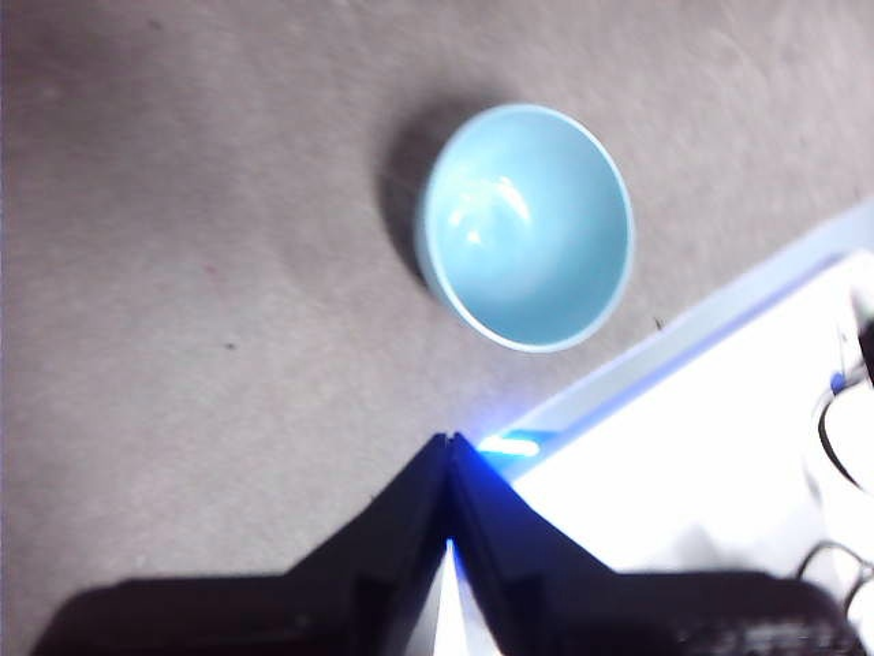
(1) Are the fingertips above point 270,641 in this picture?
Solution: yes
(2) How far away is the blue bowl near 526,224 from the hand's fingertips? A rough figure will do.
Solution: 0.25 meters
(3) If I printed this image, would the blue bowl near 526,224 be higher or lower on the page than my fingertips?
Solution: higher
